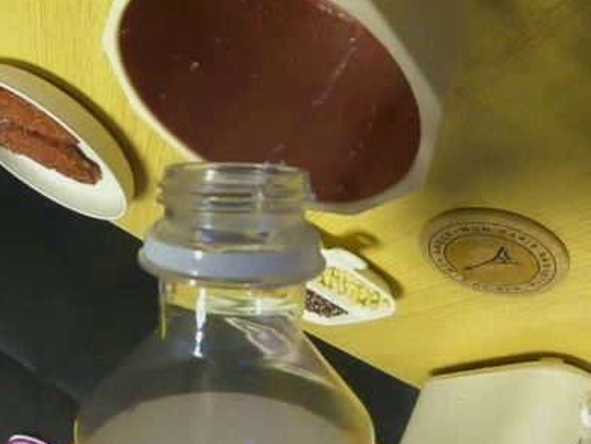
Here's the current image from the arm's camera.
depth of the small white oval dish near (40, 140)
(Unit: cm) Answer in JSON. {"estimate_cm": 38.3}
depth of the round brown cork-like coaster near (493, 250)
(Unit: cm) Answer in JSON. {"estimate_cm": 29.1}
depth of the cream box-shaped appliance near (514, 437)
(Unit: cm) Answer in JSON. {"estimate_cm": 32.3}
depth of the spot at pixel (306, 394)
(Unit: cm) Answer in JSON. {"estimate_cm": 9.2}
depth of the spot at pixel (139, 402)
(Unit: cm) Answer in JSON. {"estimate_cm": 8.7}
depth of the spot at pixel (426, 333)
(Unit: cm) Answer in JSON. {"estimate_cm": 48.7}
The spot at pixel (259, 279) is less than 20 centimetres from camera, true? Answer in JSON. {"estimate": true}
